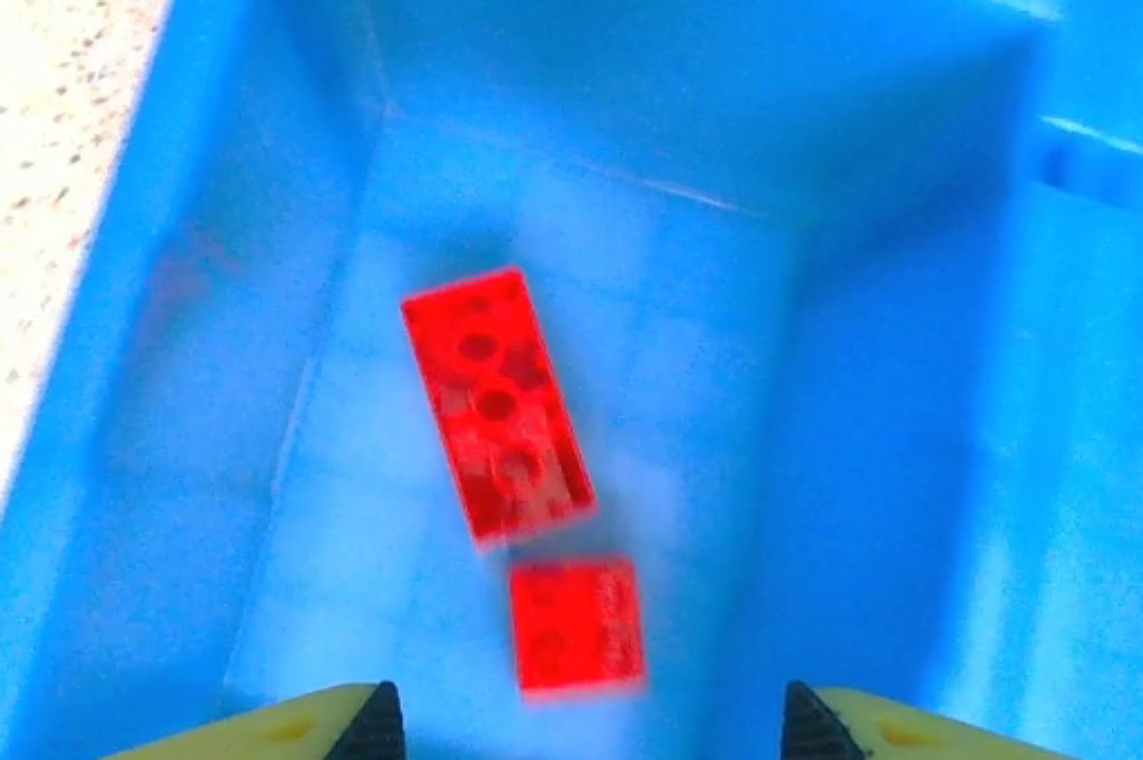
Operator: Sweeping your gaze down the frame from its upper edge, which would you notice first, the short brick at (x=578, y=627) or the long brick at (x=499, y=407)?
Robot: the long brick
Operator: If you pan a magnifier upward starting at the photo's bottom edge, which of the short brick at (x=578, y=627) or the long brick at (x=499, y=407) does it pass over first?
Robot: the short brick
